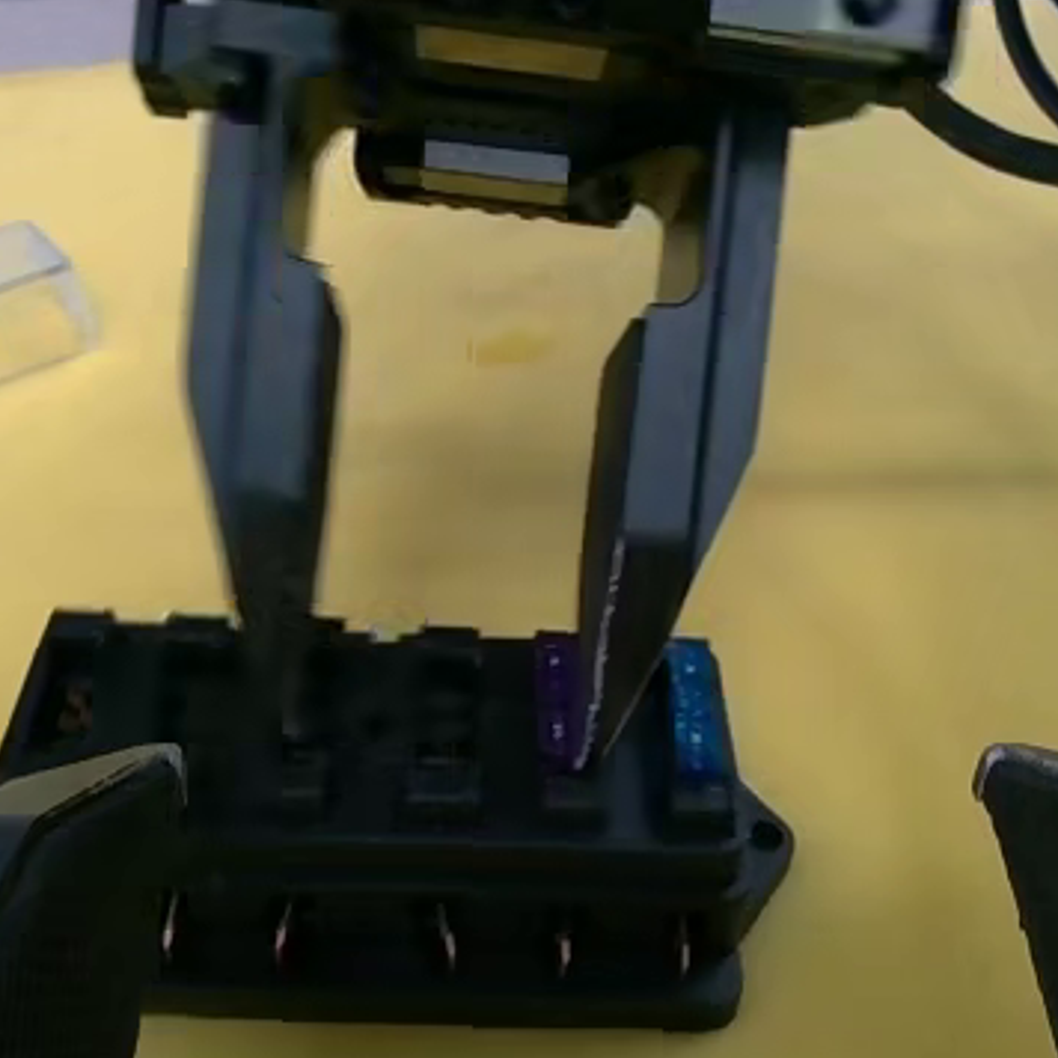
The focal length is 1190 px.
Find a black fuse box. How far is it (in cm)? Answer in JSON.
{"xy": [396, 860], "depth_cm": 13.4}
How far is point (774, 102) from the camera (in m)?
0.13
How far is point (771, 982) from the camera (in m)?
0.15
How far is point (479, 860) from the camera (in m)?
0.13
